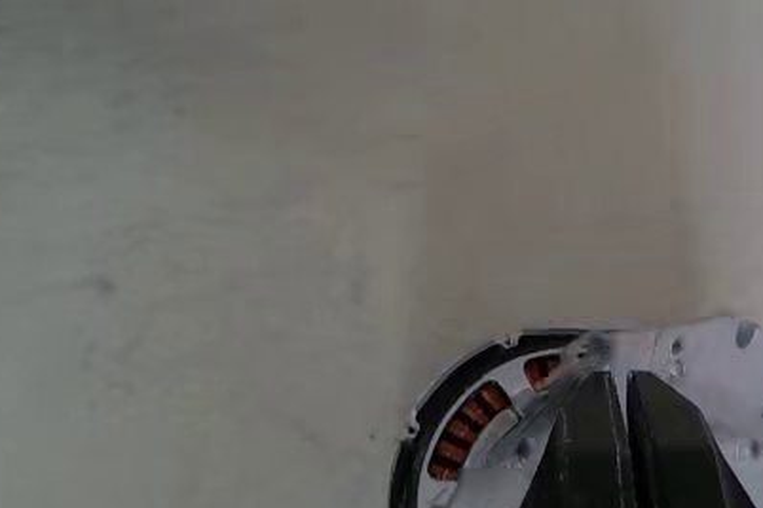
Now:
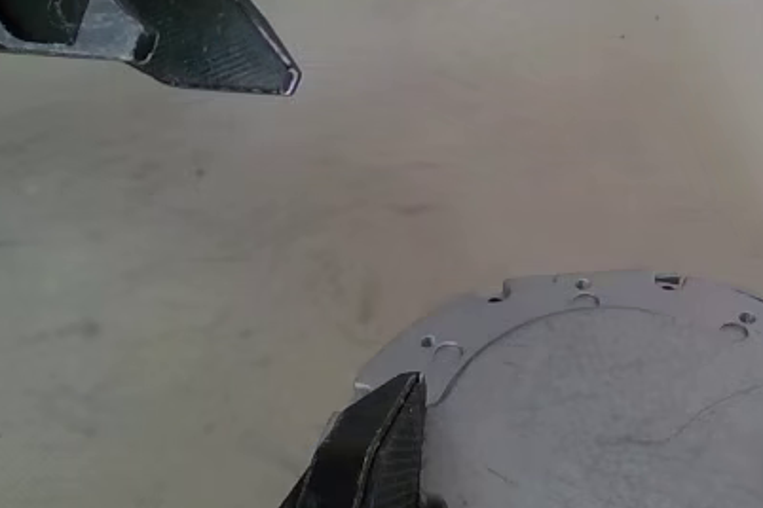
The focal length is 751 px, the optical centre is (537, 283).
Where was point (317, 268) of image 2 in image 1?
[301, 247]
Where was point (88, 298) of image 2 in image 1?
[97, 250]
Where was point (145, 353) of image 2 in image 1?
[160, 314]
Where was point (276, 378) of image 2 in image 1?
[275, 350]
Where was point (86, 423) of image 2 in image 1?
[120, 374]
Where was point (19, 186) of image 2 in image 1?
out of view
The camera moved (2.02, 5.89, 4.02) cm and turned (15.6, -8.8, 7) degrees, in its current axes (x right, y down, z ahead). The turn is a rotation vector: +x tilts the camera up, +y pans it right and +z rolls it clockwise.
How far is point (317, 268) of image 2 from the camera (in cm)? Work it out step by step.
In image 1: (301, 247)
Lens distortion: small
Corrected for the turn = (301, 247) rotated by (-15.6, 8.8, -7) degrees = (428, 474)
Parallax in y = 474 - 268 = 206 px
Pixels from centre = 474 - 283 = 191 px
Depth = (focal length * move down - pixels from centre * move ahead) / parallax = (751 * 5.89 - 191 * 4.02) / 206 = (4423.39 - 767.82) / 206 = 3655.57 / 206 = 17.7 cm
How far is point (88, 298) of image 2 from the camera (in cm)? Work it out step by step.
In image 1: (97, 250)
Lens distortion: small
Corrected for the turn = (97, 250) rotated by (-15.6, 8.8, -7) degrees = (240, 498)
Parallax in y = 498 - 298 = 200 px
Pixels from centre = 498 - 283 = 215 px
Depth = (focal length * move down - pixels from centre * move ahead) / parallax = (751 * 5.89 - 215 * 4.02) / 200 = (4423.39 - 864.3) / 200 = 3559.09 / 200 = 17.8 cm
